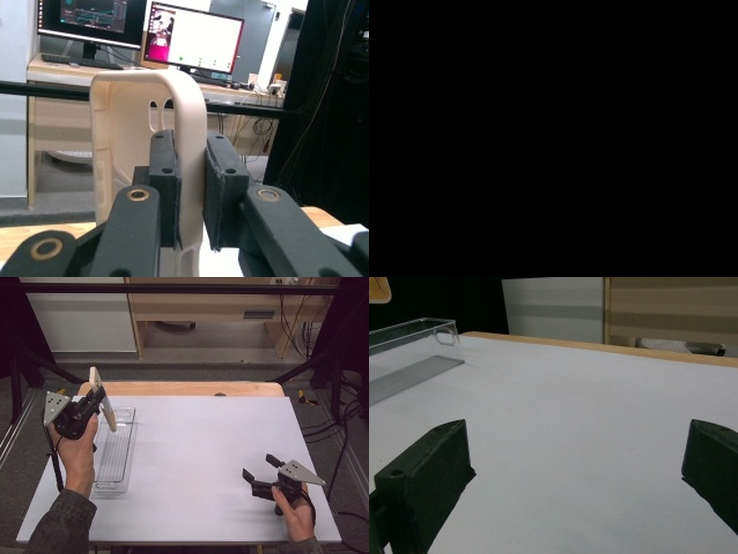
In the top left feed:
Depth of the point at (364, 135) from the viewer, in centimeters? Around 144.0 cm.
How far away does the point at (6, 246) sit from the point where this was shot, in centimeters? Around 38.4 cm.
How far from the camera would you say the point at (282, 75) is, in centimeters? Around 212.6 cm.
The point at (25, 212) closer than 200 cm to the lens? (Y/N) Y.
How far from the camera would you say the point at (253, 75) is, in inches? Around 87.3 in.
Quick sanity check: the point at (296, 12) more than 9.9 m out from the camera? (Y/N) N.
